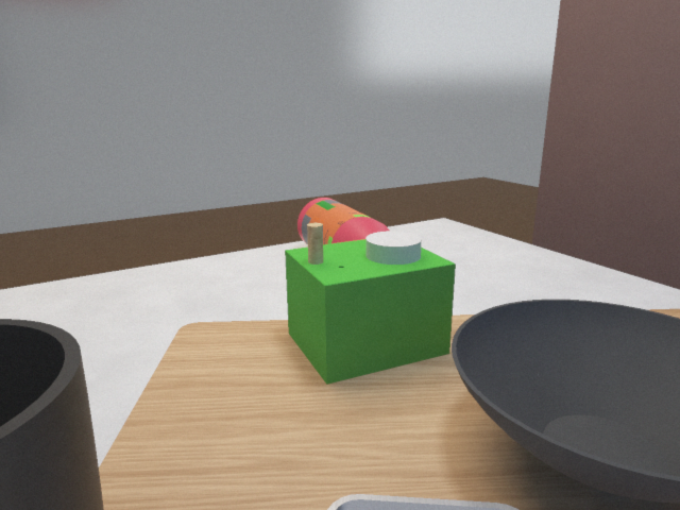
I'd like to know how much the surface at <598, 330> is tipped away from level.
50 deg.

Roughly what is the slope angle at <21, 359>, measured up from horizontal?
89 deg.

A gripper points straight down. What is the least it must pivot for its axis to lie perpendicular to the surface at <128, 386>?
0 deg.

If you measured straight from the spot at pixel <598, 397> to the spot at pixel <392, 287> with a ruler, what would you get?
0.14 m.

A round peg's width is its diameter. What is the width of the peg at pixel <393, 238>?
0.04 m.

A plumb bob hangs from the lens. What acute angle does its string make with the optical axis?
72 deg.

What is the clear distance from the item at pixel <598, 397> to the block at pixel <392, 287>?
0.04 m.

